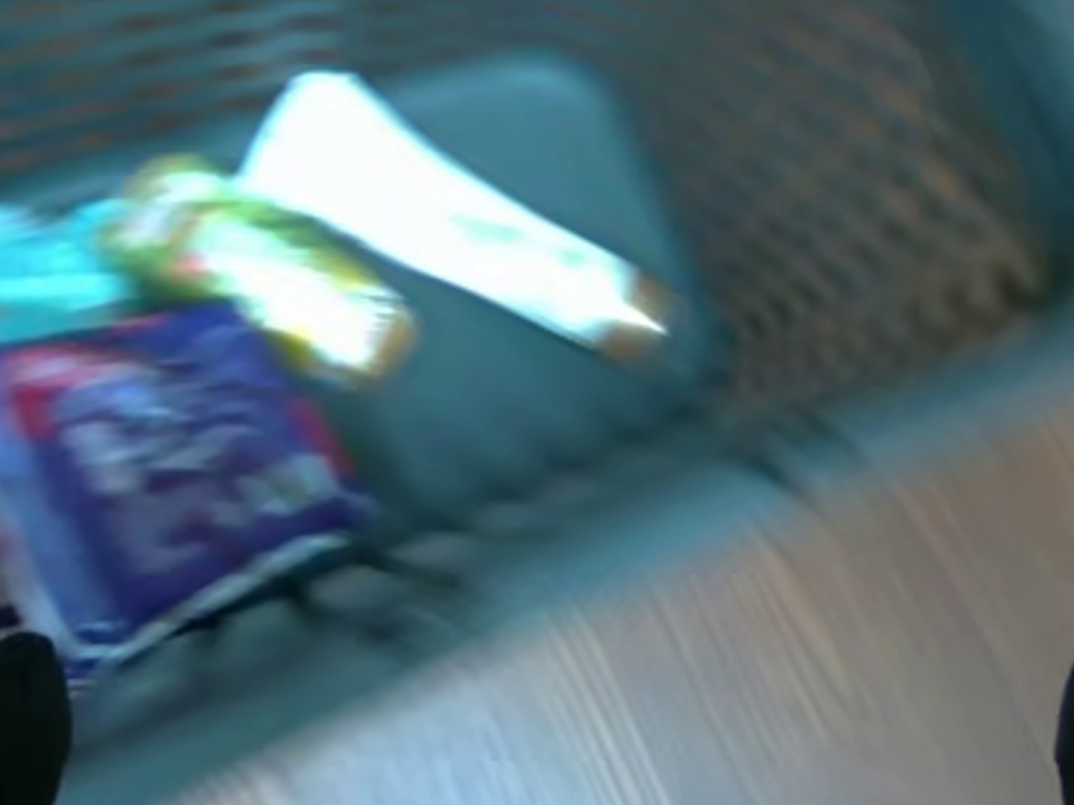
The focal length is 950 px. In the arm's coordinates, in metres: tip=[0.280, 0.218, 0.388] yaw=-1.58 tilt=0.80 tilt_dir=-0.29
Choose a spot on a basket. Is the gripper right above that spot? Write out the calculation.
Basket: pixel (735, 30)
Where the gripper would land: (393, 667)
Offset right in the image: about 0.154 m
Offset up in the image: about 0.273 m
Image right, in the arm's axes = (cos(yaw), sin(yaw)) = (cos(-1.58), sin(-1.58)) = (-0.009, -1.000)
Image up, in the arm's axes = (-sin(yaw), cos(yaw)) = (1.000, -0.009)
Move = offset right * image right + offset up * image up = 0.154 * (-0.009, -1.000) + 0.273 * (1.000, -0.009) = (0.272, -0.156) m
New position = tip + move = (0.280, 0.218) + (0.272, -0.156) = (0.552, 0.062) m
Length of the move = sqrt(0.272^2 + (-0.156)^2) = 0.314 m
Lined up (within 0.02 m)? 0.314 >= 0.02, so no
